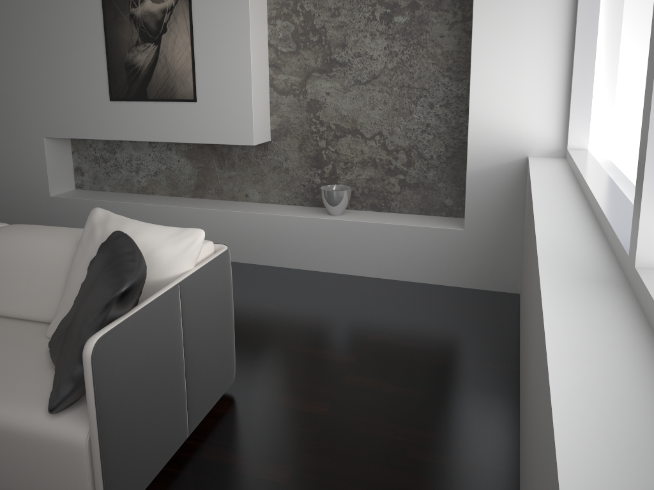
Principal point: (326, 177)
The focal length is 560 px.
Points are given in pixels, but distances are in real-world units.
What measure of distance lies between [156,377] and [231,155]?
8.53 feet

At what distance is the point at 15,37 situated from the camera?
4409 millimetres

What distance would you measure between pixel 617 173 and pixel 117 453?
2490 millimetres

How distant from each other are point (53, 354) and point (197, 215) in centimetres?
224

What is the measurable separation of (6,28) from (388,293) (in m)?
3.58

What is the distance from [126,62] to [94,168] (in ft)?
3.66

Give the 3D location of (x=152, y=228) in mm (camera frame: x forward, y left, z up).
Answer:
(2166, 673, -197)

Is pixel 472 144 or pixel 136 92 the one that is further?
pixel 136 92

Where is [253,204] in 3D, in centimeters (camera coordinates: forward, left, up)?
(426, 56, -20)

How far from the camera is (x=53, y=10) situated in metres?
4.25

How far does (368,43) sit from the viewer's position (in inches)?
150

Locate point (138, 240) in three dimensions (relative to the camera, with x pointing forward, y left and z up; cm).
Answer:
(212, 71, -24)

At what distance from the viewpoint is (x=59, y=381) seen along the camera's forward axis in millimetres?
1730

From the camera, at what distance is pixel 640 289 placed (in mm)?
1252

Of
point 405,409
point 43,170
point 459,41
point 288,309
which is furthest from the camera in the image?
point 43,170

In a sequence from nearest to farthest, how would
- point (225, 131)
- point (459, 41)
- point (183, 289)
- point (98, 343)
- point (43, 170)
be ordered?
1. point (98, 343)
2. point (183, 289)
3. point (459, 41)
4. point (225, 131)
5. point (43, 170)

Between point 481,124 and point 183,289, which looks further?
point 481,124

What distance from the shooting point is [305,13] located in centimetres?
391

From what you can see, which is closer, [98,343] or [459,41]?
[98,343]

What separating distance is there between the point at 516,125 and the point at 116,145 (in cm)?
313

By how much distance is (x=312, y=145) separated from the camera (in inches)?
161

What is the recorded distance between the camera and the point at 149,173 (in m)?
4.58

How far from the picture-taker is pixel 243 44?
12.5ft
